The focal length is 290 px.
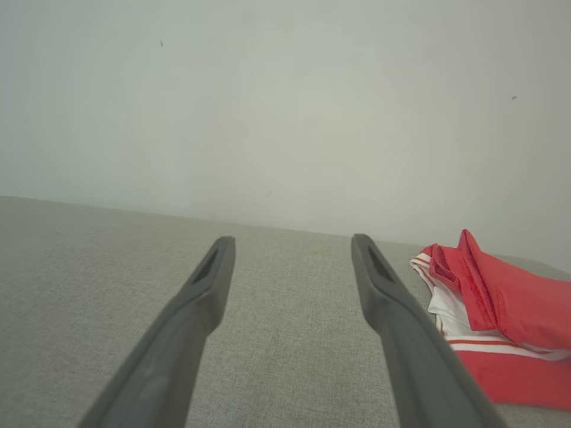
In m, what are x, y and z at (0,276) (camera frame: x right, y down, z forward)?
(-0.276, 0.061, 0.286)

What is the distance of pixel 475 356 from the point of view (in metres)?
0.198

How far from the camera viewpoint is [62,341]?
221 millimetres

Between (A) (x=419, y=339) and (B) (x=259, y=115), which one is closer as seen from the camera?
(A) (x=419, y=339)

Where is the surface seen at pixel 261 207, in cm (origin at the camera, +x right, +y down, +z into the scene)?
(-4.7, -1.2, 59.2)

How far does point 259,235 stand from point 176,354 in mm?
339

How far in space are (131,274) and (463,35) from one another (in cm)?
54.5

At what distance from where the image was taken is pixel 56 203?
464 mm

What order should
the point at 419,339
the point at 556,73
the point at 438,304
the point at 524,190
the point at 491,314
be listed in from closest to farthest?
the point at 419,339 < the point at 491,314 < the point at 438,304 < the point at 556,73 < the point at 524,190

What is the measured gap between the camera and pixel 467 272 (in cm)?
27.1

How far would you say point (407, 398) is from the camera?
0.059m

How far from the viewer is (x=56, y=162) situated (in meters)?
0.657

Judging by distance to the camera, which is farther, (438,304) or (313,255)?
(313,255)

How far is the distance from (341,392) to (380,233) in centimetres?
40.6

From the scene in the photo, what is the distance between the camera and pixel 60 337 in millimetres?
224

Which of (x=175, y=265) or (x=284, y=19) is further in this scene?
(x=284, y=19)

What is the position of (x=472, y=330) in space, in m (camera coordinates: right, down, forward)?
(0.161, 0.099, 0.232)

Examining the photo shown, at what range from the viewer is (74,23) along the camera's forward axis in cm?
54.7

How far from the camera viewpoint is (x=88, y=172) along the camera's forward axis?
64.8 centimetres

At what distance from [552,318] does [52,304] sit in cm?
41.7

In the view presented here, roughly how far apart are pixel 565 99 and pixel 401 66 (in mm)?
258

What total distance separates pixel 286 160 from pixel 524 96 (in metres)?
0.394

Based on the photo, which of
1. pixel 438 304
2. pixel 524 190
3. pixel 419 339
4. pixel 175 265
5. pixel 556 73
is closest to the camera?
pixel 419 339
